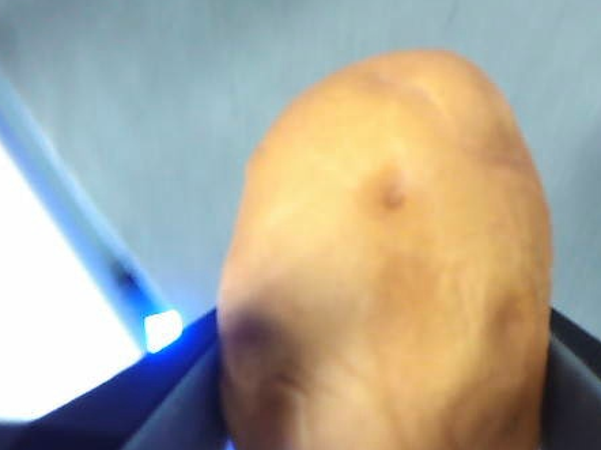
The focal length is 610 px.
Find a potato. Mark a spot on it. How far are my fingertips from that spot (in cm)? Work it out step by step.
Where the fingertips would meet: pixel (389, 308), depth ≈ 13.4 cm
Potato: pixel (388, 287), depth ≈ 8.6 cm
Ahead = object depth − fingertip depth = 8.6 − 13.4 = -4.8 cm
Right of the fingertips ≈ 0.0 cm
Down from the fingertips ≈ -1.2 cm
Distance = √(ahead² + right² + down²) = √((-4.8)² + 0.0² + (-1.2)²) = 4.9 cm
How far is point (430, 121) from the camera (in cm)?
9.6
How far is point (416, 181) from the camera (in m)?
0.091
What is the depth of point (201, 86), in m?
0.377
